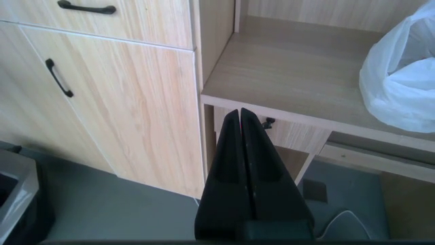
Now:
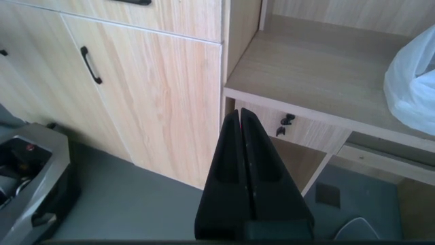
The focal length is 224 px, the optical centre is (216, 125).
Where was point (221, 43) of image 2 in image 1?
[193, 50]
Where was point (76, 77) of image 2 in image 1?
[45, 92]
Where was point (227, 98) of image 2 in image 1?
[205, 105]
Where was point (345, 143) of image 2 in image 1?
[326, 143]
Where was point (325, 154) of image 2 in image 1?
[307, 154]
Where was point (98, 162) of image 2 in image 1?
[79, 176]
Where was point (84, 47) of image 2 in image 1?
[49, 60]
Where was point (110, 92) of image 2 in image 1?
[83, 105]
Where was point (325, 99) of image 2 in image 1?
[304, 100]
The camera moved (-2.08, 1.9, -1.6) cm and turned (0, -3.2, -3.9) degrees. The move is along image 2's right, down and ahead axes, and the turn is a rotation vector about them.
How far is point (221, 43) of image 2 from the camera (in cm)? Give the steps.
In image 1: (193, 50)
Lens distortion: small
With the camera's turn undone = (193, 50) rotated by (0, 3.2, 3.9) degrees = (211, 49)
Parallax in x = 211 − 221 = -10 px
Pixels from centre = 211 − 216 = -5 px
Depth = (focal length × move right − pixels from centre × move ahead) ÷ parallax = (224 × (-2.08) − (-5) × (-1.6)) ÷ (-10) = (-465.92 − 8) ÷ (-10) = -473.92 ÷ (-10) = 47.4 cm
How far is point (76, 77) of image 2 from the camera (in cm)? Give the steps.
In image 1: (45, 92)
Lens distortion: small
With the camera's turn undone = (45, 92) rotated by (0, 3.2, 3.9) degrees = (66, 83)
Parallax in x = 66 − 76 = -10 px
Pixels from centre = 66 − 216 = -150 px
Depth = (focal length × move right − pixels from centre × move ahead) ÷ parallax = (224 × (-2.08) − (-150) × (-1.6)) ÷ (-10) = (-465.92 − 240) ÷ (-10) = -705.92 ÷ (-10) = 70.6 cm
